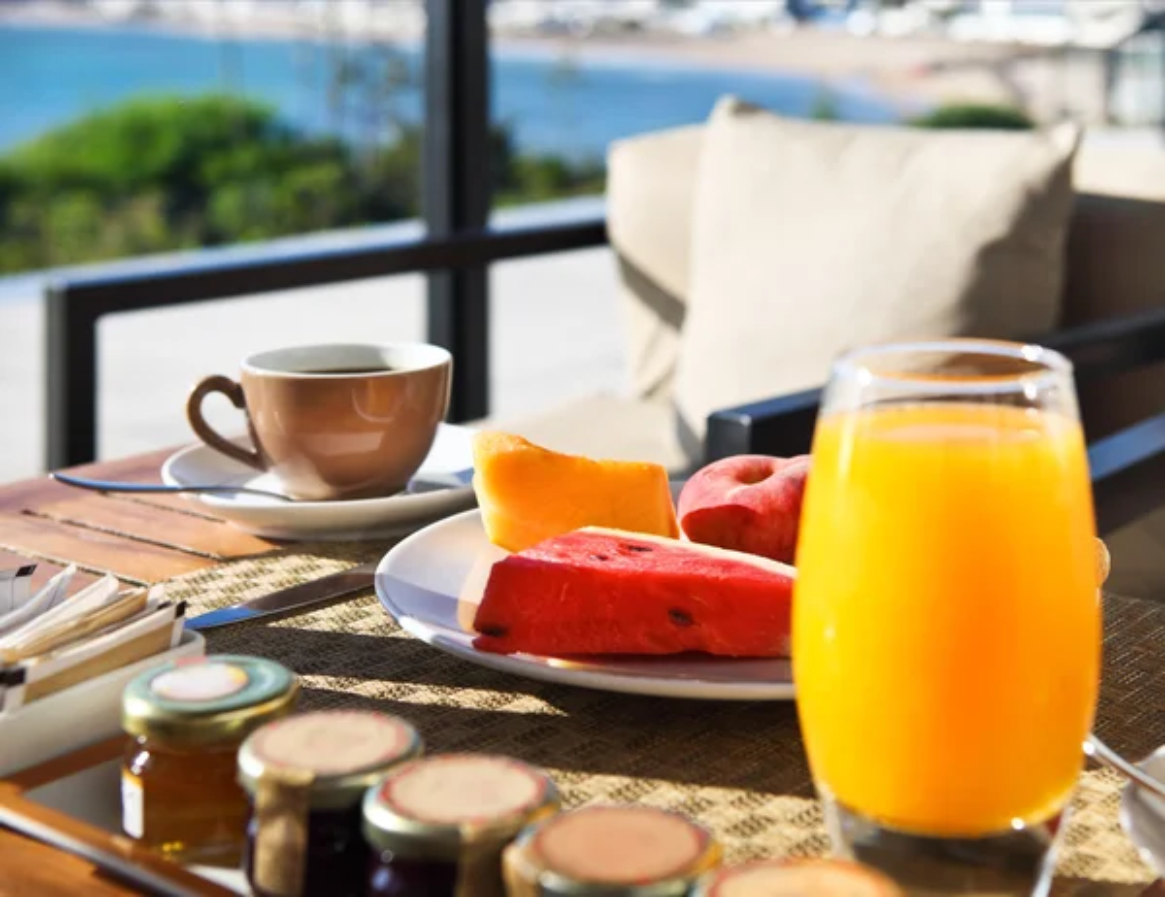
How far is the coffee cup located at (334, 416) from me, looking through this camera?
a. 10.36 metres
b. 2.66 metres
c. 5.25 metres
d. 1.35 metres
d. 1.35 metres

How far is it from the watermelon slice located at (633, 597) over to the coffee cup located at (334, 416)?
a. 0.19 metres
b. 0.32 metres
b. 0.32 metres

Give me the range from the camera to the watermelon slice located at (633, 597).
a. 2.23 metres
b. 1.08 metres
b. 1.08 metres

